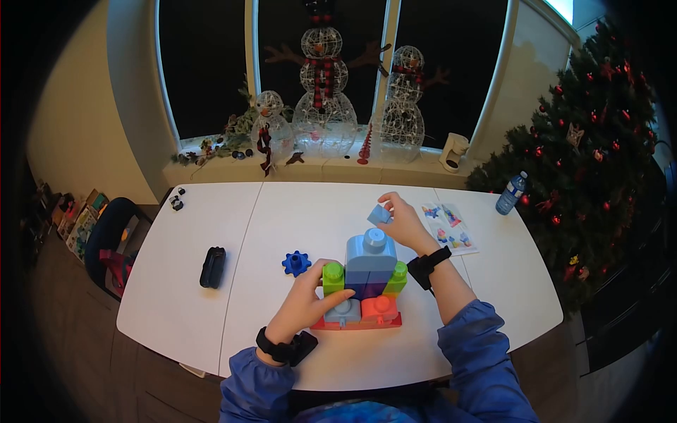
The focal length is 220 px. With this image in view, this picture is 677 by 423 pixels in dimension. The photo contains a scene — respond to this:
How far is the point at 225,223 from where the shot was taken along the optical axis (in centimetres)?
54.5

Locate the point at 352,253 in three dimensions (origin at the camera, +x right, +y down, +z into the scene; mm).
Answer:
(4, 46, 261)

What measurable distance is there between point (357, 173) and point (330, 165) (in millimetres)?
184

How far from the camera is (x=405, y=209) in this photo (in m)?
0.404

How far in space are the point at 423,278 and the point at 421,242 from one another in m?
0.074

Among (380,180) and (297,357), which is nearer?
(297,357)

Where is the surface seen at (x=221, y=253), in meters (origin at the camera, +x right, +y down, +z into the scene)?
(-0.319, 0.094, 0.470)

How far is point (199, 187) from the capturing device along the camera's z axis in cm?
63.3

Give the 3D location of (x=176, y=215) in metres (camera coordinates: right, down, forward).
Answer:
(-0.542, 0.000, 0.522)

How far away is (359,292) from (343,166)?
1150 mm

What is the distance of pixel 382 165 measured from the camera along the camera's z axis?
141.1 centimetres

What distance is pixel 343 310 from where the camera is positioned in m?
0.316

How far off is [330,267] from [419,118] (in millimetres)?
1310

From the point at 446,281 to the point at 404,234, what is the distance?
11.4cm

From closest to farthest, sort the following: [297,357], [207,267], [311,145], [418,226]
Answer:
[297,357], [418,226], [207,267], [311,145]

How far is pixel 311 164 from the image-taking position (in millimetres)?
1372

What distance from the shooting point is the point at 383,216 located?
18.06 inches

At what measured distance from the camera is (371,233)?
24.3cm

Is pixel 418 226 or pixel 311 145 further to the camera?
pixel 311 145

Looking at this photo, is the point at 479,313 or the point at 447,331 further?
the point at 447,331

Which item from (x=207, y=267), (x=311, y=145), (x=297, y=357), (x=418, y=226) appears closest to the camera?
(x=297, y=357)

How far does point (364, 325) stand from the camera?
0.367 metres

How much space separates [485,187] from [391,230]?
0.957 m
